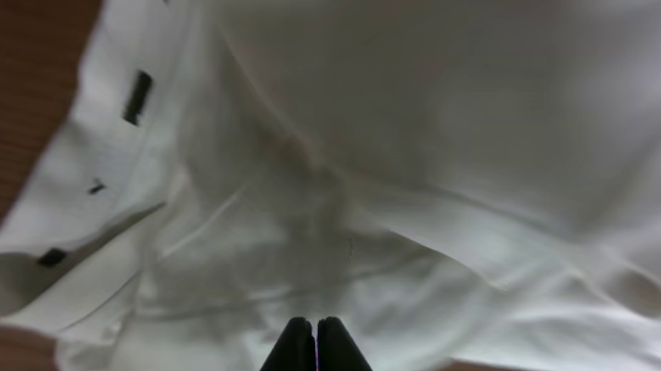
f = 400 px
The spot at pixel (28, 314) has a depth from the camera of 11.3 cm.
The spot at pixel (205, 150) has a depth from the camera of 10.6 cm.
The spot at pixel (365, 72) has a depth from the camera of 10.2 cm.
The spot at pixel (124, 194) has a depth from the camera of 10.7 cm.
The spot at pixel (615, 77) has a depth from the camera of 10.5 cm.
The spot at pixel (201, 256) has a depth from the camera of 11.6 cm.
